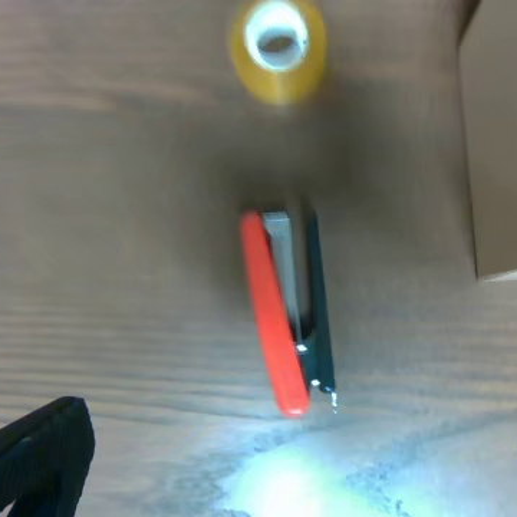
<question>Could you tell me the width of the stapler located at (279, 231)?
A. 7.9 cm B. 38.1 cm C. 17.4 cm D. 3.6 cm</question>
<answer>D</answer>
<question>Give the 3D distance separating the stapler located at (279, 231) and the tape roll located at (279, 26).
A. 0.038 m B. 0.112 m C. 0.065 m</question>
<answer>B</answer>
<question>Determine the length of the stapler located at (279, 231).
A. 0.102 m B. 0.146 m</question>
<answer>A</answer>
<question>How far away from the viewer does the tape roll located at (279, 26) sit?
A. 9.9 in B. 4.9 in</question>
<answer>A</answer>
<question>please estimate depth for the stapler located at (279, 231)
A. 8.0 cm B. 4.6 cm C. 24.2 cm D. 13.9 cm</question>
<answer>C</answer>
